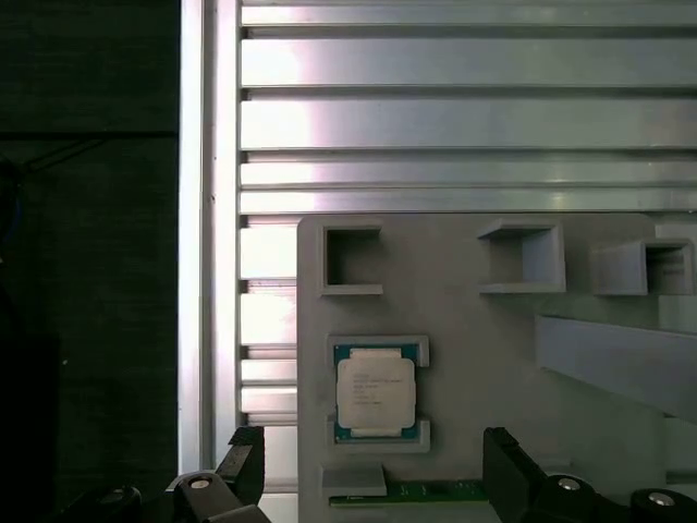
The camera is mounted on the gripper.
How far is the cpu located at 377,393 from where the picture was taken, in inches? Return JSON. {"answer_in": 9.4}
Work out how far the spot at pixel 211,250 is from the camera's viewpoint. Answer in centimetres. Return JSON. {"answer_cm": 26.8}
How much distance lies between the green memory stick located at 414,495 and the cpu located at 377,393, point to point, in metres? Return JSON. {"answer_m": 0.058}
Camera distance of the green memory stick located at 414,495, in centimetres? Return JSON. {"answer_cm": 23.4}
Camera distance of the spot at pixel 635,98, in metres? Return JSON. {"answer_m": 0.271}
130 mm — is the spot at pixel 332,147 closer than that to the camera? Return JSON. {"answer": false}
